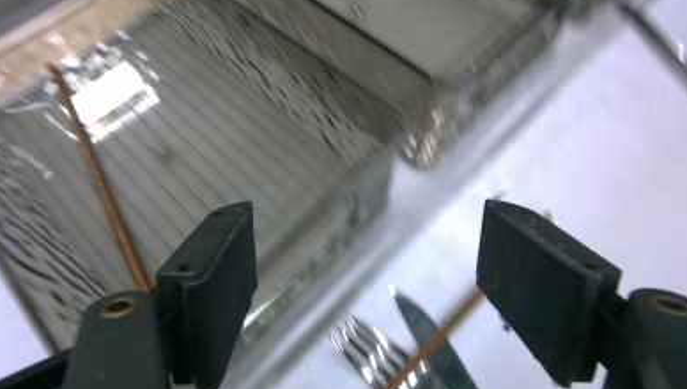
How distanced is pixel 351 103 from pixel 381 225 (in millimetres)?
75

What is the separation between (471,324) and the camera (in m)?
0.197

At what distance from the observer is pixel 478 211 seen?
225mm

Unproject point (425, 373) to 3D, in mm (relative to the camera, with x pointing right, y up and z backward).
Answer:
(40, -87, -185)

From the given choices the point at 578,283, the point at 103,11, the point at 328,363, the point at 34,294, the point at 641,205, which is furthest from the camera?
the point at 103,11

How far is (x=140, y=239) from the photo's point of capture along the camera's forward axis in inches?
8.73

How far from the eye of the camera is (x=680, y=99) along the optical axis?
25.5 cm

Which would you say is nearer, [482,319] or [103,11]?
[482,319]

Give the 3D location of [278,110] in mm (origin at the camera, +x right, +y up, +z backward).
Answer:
(-44, 57, -259)

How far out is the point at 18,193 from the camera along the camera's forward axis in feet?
0.707

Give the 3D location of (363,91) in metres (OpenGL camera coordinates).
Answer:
(0.009, 0.046, -0.170)

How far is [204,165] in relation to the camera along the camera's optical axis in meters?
0.243

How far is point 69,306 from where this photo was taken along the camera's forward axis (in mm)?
157

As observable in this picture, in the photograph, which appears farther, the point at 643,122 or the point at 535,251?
the point at 643,122

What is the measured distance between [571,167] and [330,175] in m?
0.147

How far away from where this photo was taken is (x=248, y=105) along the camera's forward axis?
26.3cm

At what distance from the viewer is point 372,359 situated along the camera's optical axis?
19.0 centimetres

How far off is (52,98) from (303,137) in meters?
0.190

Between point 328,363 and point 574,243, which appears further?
point 328,363

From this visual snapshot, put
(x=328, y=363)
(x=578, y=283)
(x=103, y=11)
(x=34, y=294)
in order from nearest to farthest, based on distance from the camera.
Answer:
(x=578, y=283)
(x=34, y=294)
(x=328, y=363)
(x=103, y=11)

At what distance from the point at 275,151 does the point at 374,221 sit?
0.258 feet

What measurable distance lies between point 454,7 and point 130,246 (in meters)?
0.283

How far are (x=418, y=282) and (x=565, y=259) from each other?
142mm
